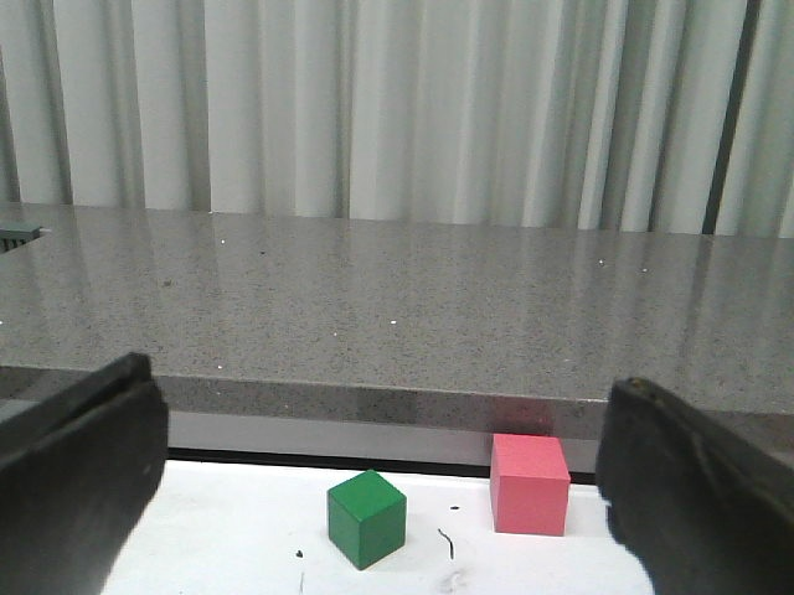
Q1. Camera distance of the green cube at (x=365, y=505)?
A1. Roughly 49.4 cm from the viewpoint.

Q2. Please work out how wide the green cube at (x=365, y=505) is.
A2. Close to 7.4 cm.

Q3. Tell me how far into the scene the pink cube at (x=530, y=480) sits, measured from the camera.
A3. Roughly 51.6 cm.

